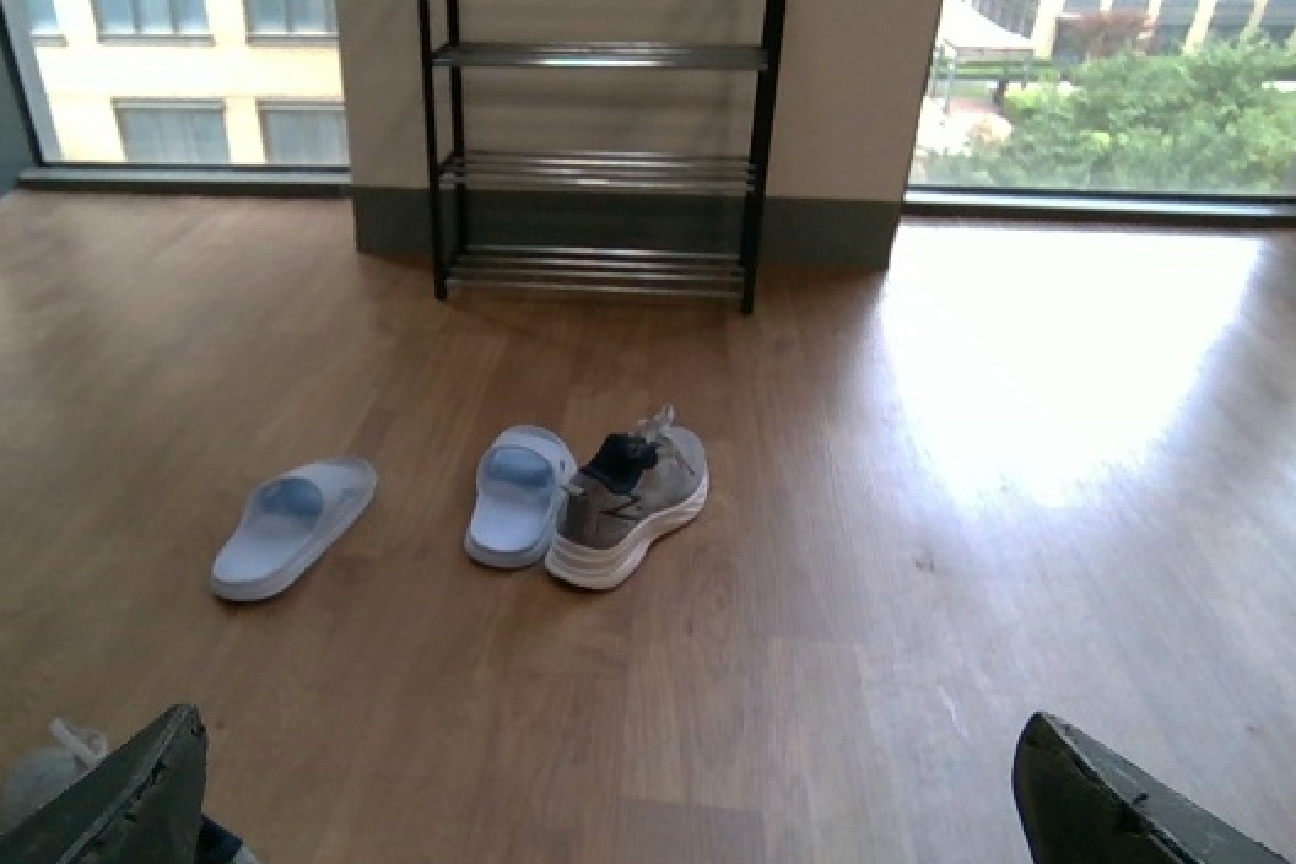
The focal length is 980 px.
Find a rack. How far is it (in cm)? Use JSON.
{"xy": [450, 207], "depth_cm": 169.9}
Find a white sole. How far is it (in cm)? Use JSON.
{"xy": [582, 568], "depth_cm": 94.0}
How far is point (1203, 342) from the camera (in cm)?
146.1
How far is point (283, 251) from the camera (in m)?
1.811
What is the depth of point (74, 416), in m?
1.257
